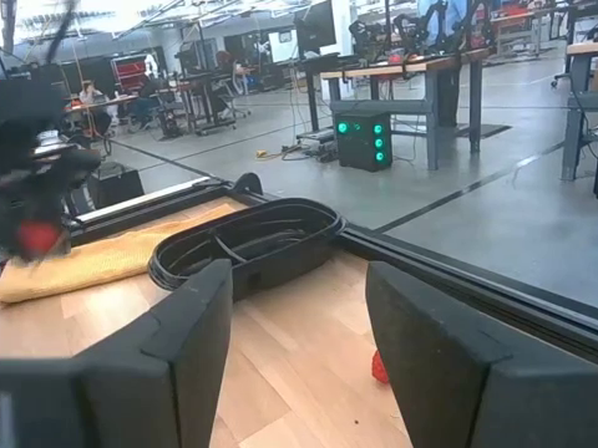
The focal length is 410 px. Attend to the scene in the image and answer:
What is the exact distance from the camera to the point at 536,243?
207.3cm

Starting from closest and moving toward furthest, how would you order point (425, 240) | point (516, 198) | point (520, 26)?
point (425, 240), point (516, 198), point (520, 26)

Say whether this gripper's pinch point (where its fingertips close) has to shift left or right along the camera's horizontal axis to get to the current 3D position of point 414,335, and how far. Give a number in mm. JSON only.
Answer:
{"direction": "right", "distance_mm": 23}

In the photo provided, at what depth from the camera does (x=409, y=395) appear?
8.6 cm

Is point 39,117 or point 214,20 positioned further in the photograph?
point 214,20

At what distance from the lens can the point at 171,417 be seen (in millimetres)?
60

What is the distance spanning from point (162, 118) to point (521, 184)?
3713mm

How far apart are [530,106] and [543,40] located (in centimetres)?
87.3

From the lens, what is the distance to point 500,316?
360mm

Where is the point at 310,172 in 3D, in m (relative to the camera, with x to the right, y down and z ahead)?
(0.095, -0.466, 3.664)

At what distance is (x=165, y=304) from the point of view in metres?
0.077

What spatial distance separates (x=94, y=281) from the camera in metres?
0.520

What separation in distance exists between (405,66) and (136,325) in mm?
3324

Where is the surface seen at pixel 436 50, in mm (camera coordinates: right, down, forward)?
(1086, -1387, 3310)

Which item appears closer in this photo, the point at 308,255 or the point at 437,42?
the point at 308,255

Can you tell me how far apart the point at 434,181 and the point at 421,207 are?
0.493 metres

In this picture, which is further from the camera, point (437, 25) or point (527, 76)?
point (527, 76)

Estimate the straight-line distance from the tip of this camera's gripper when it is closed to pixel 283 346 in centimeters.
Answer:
26.9

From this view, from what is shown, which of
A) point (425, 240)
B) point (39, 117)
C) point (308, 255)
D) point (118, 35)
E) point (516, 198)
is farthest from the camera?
point (118, 35)

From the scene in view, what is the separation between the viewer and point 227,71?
184.39 inches

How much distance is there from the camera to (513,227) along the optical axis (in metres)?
2.262

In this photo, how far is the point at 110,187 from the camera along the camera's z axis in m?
2.319

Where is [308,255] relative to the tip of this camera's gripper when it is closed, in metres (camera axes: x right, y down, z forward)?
(0.010, 0.018, 0.353)

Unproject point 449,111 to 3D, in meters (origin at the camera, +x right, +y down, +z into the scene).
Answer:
(1.289, -0.979, 3.621)

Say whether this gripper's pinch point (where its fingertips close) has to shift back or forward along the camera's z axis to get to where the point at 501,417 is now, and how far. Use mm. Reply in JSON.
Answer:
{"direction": "back", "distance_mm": 51}

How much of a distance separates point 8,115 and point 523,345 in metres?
0.353

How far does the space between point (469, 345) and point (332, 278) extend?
397 millimetres
